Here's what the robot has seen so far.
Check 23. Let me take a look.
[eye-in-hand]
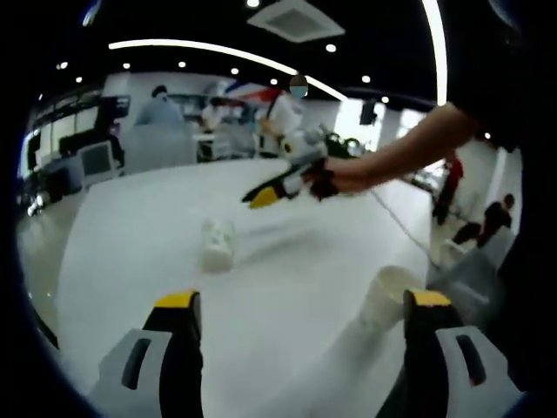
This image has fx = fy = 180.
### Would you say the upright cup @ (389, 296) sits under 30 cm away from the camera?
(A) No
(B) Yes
B

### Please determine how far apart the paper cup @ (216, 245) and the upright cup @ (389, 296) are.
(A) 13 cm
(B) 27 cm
B

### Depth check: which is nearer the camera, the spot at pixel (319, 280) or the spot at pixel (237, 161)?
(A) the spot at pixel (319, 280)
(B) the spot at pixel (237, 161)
A

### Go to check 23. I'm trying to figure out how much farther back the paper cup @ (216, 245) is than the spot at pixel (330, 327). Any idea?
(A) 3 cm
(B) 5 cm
B

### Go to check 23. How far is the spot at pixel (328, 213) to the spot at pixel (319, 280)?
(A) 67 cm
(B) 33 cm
B

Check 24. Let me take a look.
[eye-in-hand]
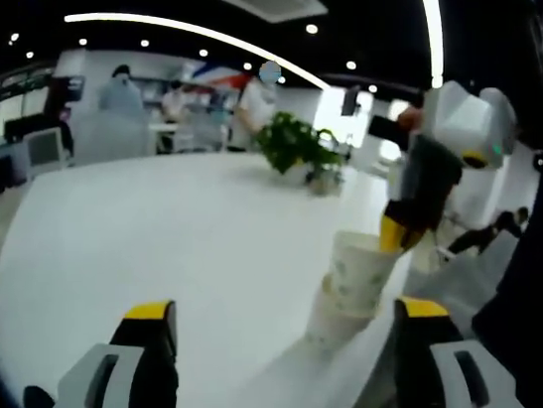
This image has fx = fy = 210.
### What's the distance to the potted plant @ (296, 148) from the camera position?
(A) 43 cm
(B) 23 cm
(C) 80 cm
C

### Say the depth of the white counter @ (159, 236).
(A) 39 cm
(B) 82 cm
A

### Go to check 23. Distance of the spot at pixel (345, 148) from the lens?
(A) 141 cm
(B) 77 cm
B

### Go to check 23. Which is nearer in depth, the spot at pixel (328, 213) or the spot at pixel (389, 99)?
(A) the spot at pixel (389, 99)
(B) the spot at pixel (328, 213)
B

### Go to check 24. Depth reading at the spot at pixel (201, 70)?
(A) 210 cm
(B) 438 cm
B

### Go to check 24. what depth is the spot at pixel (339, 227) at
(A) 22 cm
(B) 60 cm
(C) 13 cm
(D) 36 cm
B

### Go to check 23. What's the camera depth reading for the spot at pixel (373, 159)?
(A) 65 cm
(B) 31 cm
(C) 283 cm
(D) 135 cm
B

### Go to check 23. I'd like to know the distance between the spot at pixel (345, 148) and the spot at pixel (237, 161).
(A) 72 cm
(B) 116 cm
A

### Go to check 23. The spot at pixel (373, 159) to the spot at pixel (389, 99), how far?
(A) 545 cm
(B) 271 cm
A

